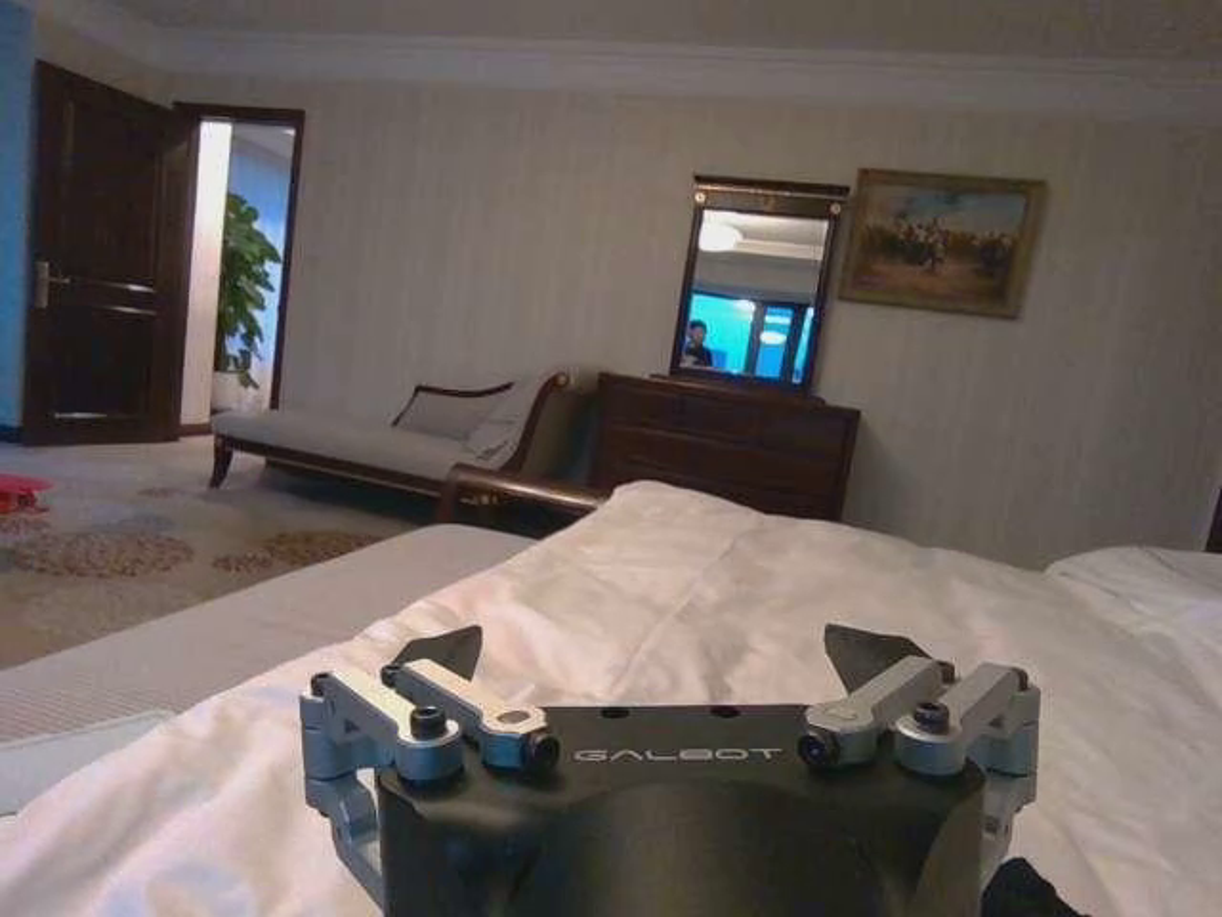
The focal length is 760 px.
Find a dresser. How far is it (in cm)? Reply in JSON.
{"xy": [726, 444], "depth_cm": 321.0}
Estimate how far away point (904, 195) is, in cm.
336.2
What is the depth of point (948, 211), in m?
3.32
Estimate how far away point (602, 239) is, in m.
3.74
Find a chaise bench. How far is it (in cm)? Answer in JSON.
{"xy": [382, 444], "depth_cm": 345.9}
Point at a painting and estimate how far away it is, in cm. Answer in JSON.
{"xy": [942, 241], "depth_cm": 334.0}
